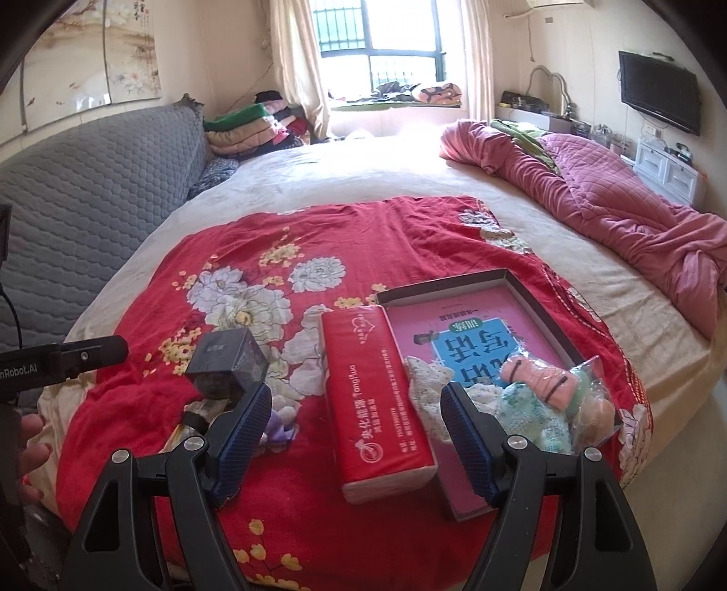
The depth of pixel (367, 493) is 18.4 centimeters.
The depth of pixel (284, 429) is 27.2 centimeters.
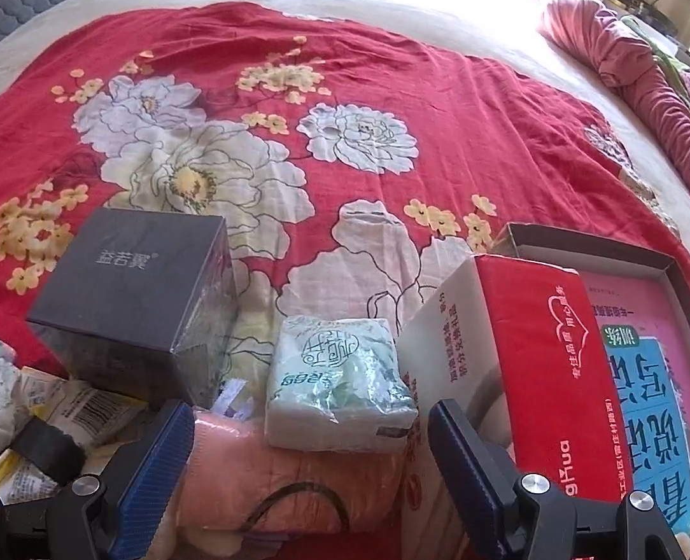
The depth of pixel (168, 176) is 25.8 centimeters.
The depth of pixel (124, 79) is 33.7 centimeters.
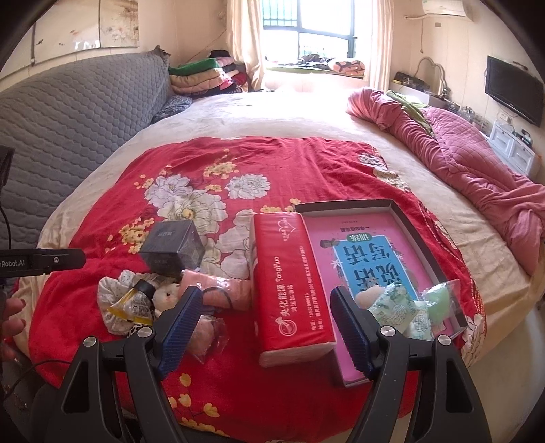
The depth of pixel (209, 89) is 148.6 centimeters.
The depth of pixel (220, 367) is 21.2 centimeters.
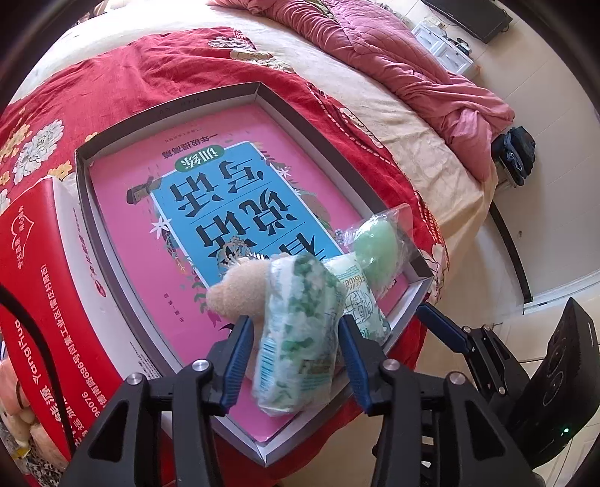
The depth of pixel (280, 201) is 20.2 centimeters.
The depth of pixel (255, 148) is 21.3 centimeters.
